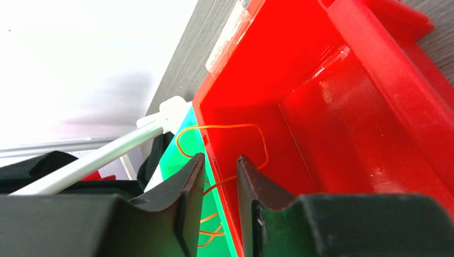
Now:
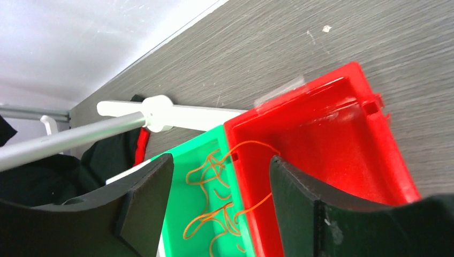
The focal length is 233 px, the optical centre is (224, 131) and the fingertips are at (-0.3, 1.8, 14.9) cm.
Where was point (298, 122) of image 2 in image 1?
[300, 77]
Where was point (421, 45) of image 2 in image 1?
out of view
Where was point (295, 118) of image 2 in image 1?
[284, 72]
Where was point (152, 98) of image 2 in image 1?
[164, 102]
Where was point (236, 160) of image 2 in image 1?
[208, 145]
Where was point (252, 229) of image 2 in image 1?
[232, 230]
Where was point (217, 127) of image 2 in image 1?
[189, 111]
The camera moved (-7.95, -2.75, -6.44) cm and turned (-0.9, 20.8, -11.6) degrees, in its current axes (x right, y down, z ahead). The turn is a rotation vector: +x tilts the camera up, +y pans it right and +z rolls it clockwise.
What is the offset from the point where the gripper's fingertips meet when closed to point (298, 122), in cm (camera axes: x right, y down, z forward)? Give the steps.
Match in image 1: (300, 77)
Lens distortion: small
Corrected for the turn = (300, 77) rotated by (0.9, -20.8, 11.6) degrees = (223, 83)
Disparity in x = 223 - 298 = -75 px
Pixels from centre = 223 - 224 = -1 px
Depth = (focal length × move right - pixels from centre × move ahead) / disparity = (233 × (-7.95) - (-1) × (-6.44)) / (-75) = (-1852.35 - 6.44) / (-75) = -1858.79 / (-75) = 24.8 cm
Right of the camera = (x - centre x) × depth / focal length = (298 - 224) × 24.8 / 233 = 7.9 cm
Down from the camera = (y - centre y) × depth / focal length = (122 - 131) × 24.8 / 233 = -1.0 cm
From the fingertips = (right, down, depth) - fingertips = (7.9, -1.0, 24.8) - (-0.3, 1.8, 14.9) = (8.2, -2.8, 9.9) cm
Between the fingers? no
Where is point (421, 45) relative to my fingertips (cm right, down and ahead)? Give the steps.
Match in image 1: out of view, so can't triangulate
Depth by eye ≈ 19.4 cm
Right of the camera ≈ 16.7 cm
Down from the camera ≈ -7.3 cm
From the fingertips = (right, down, depth) - fingertips = (16.7, -7.3, 19.4) - (-0.3, 1.8, 14.9) = (17.0, -9.1, 4.5) cm
Between the fingers? no
